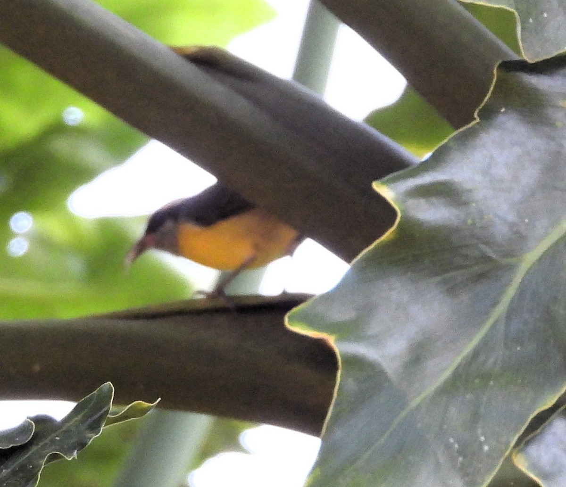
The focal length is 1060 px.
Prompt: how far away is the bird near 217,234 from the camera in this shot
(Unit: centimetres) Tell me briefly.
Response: Approximately 47.7 cm.

